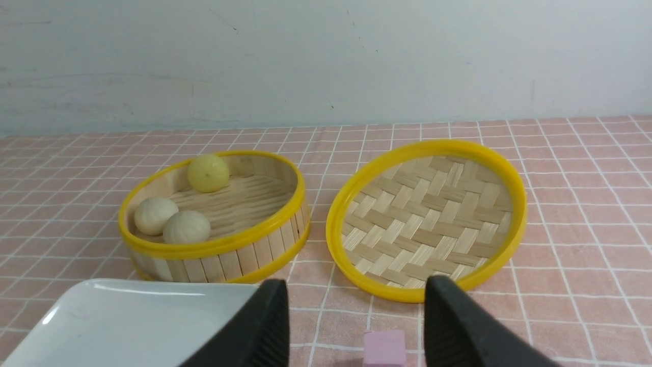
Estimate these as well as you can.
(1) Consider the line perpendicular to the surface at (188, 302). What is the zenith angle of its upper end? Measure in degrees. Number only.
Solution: 21
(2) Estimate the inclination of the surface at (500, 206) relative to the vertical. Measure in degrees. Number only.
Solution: 56
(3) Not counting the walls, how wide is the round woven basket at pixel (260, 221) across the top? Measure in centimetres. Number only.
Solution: 21.1
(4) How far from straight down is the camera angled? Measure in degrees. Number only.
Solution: 60
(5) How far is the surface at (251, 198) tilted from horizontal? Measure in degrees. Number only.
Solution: 1
